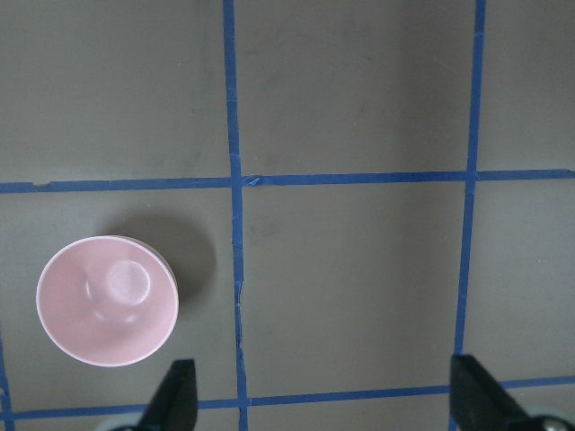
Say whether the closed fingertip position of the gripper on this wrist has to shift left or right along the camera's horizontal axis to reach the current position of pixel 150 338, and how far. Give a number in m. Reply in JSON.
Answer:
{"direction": "left", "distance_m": 0.140}

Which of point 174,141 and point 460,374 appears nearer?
point 460,374

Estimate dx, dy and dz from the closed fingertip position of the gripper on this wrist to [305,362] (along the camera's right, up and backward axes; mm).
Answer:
(6, -98, -287)

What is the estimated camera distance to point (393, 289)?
0.439 metres

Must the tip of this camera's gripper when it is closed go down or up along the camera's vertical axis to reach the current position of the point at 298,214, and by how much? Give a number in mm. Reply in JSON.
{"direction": "up", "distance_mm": 61}

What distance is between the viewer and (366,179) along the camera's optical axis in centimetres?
41.5

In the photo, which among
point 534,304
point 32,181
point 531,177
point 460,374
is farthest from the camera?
point 534,304

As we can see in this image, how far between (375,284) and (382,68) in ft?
0.706

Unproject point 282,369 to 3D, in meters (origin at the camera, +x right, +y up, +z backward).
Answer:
(-0.007, -0.163, -0.447)

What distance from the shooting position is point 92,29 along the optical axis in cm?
37.0

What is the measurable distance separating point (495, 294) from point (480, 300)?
0.018 meters

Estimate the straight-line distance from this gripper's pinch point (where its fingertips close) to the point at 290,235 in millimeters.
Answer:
263

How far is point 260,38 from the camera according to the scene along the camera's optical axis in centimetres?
38.2

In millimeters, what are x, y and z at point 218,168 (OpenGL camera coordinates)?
(-67, 47, -402)

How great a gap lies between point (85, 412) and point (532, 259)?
1.648 ft

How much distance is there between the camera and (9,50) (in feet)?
1.206

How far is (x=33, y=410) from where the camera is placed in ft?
1.424

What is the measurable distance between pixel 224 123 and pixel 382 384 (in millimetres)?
326

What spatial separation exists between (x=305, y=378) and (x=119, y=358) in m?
0.192

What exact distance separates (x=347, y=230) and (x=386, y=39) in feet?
0.609

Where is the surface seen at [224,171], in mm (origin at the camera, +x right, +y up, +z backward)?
(-62, 44, -403)

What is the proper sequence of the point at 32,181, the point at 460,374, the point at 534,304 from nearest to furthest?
the point at 460,374 < the point at 32,181 < the point at 534,304

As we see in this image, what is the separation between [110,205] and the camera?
0.401 meters

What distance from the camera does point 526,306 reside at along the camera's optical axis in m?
0.456

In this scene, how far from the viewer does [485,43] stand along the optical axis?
0.399 metres

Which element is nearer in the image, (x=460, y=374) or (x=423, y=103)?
(x=460, y=374)
